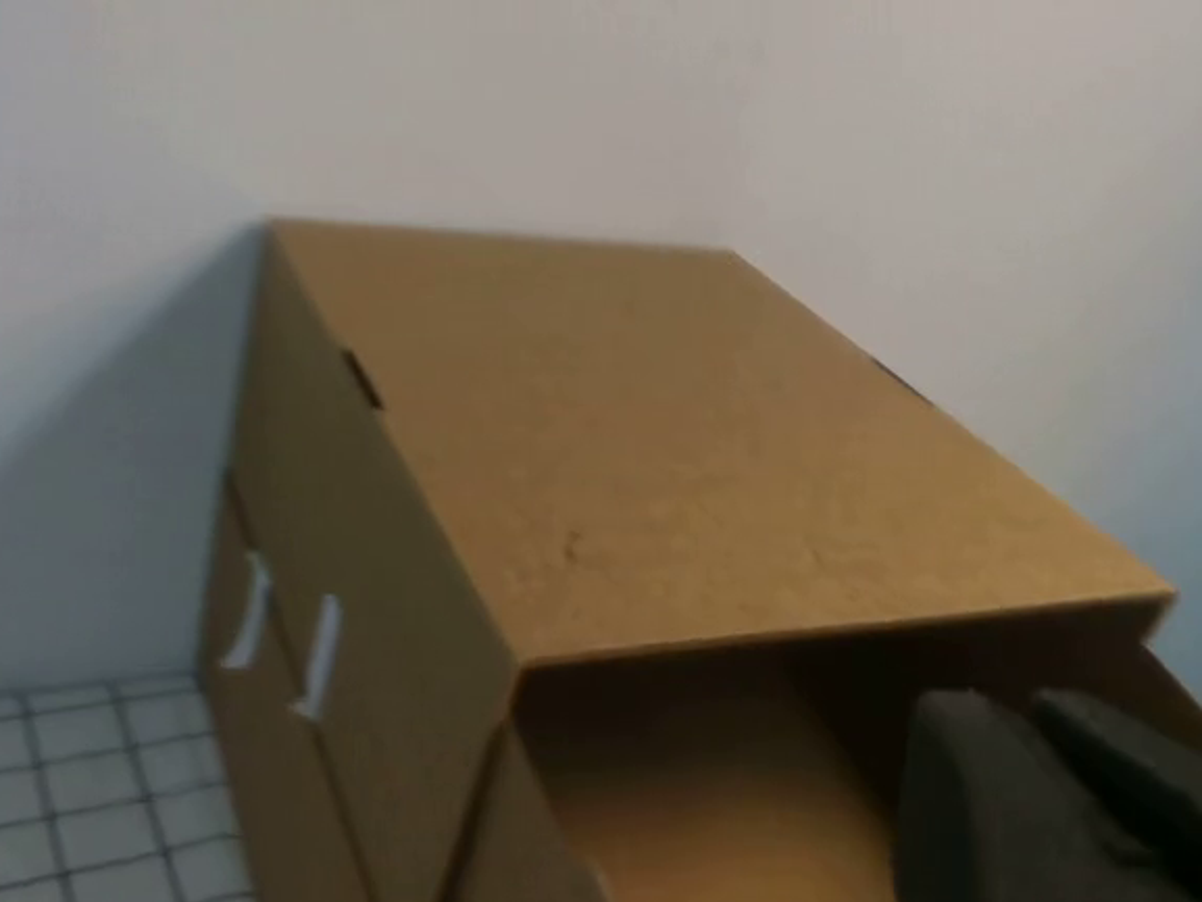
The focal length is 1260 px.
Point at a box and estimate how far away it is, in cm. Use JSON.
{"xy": [625, 557], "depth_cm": 38.7}
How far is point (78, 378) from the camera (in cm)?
58.2
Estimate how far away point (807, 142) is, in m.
0.64
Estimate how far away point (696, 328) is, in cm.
55.8
